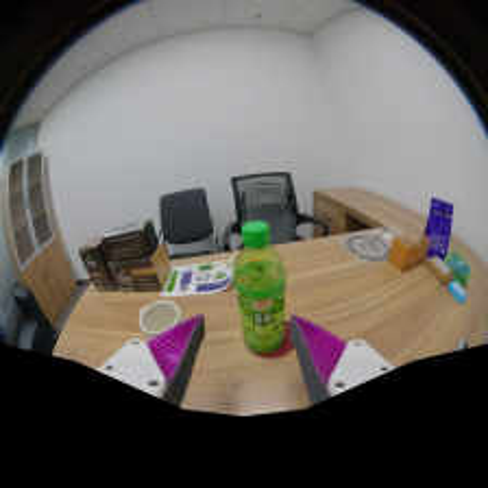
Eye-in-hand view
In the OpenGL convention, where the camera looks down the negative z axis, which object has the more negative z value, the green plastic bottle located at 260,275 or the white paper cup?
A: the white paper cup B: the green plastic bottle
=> A
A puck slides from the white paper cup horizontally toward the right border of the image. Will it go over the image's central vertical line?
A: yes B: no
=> A
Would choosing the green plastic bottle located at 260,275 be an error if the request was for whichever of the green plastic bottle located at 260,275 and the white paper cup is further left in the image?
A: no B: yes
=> B
